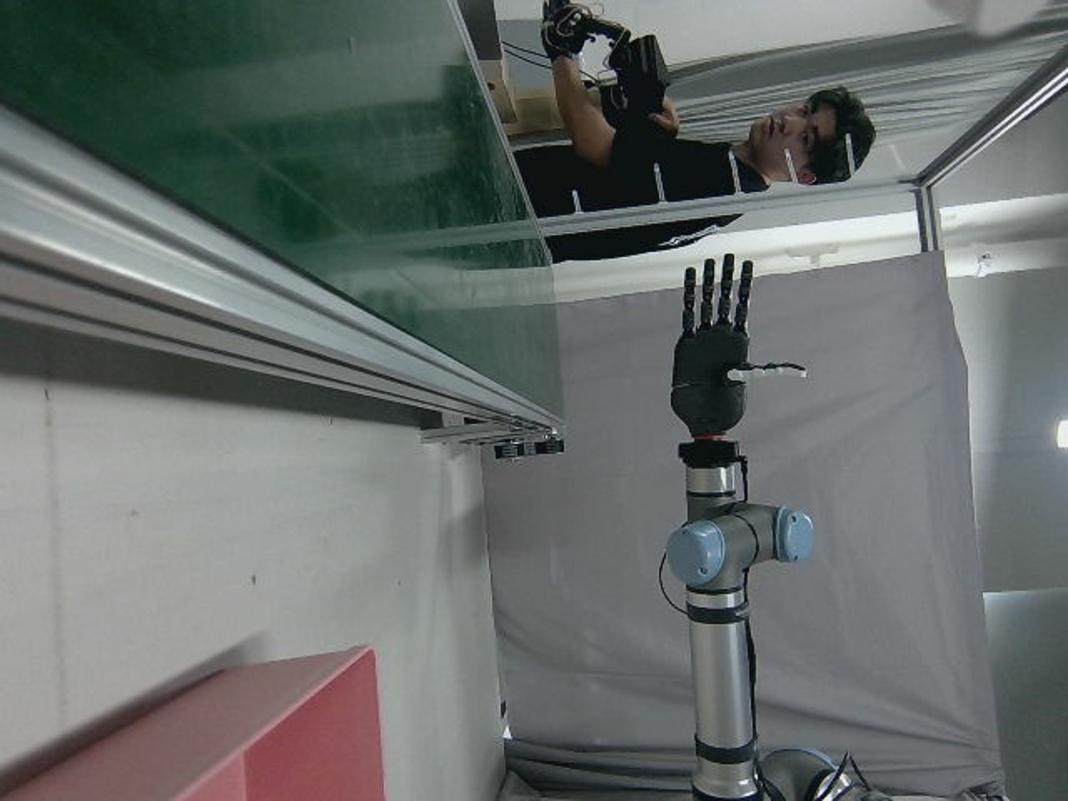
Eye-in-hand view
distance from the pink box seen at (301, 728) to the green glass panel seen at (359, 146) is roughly 42.6 centimetres
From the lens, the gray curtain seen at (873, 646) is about 145.6 centimetres away.
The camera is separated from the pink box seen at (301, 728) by 54.6 centimetres.
